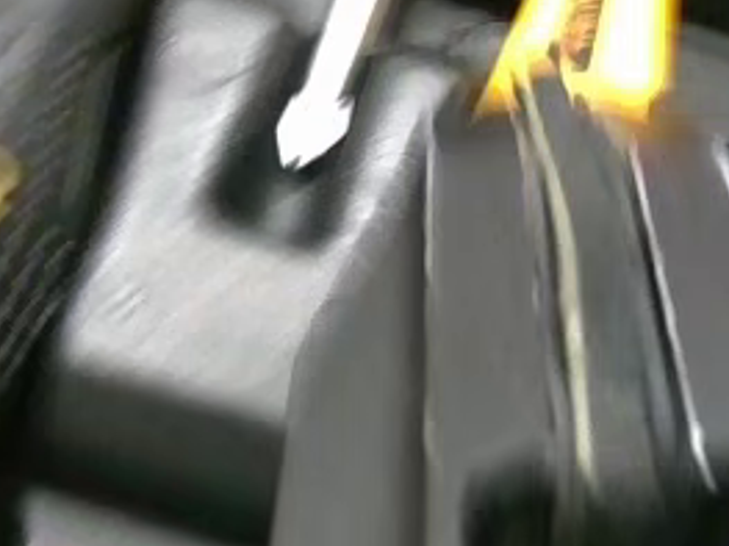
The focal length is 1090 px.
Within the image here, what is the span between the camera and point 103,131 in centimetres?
9.1

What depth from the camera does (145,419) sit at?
84mm

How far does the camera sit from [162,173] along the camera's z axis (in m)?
0.091

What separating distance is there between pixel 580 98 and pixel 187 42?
1.44 inches

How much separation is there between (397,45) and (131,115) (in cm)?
2.7

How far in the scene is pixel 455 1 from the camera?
0.111 metres

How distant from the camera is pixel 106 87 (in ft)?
0.300

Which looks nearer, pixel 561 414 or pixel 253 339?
pixel 561 414

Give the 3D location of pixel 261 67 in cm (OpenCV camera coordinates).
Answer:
(-0.9, -1.8, 9.7)

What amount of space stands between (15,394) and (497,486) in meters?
0.043

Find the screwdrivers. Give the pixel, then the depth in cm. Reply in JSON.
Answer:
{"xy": [20, 131], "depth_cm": 8.4}

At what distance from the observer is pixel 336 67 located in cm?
10.1

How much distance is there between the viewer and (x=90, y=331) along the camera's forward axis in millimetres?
84

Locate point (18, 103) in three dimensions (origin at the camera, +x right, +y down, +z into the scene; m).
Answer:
(-0.026, -0.013, 0.085)

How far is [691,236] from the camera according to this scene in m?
0.064

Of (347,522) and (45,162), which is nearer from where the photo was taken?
(347,522)
